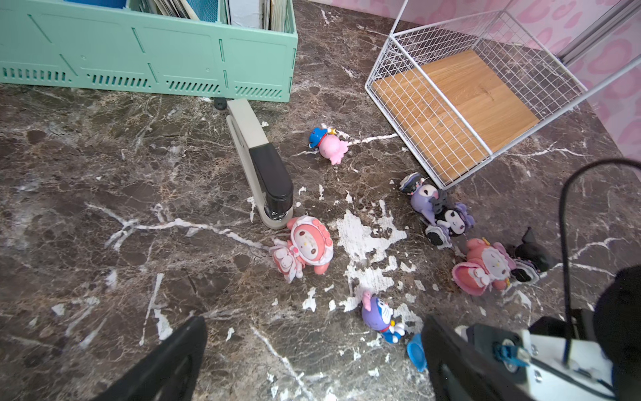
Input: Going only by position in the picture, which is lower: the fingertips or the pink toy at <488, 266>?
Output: the fingertips
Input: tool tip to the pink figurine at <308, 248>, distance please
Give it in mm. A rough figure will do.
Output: 121
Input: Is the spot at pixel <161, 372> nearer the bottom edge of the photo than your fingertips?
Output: yes
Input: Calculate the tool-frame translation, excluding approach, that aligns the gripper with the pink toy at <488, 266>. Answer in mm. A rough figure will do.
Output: right: 201; down: 93
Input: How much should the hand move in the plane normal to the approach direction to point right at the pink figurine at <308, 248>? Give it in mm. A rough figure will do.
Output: left: 5; down: 49
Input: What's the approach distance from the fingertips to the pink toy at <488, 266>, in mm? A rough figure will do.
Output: 135
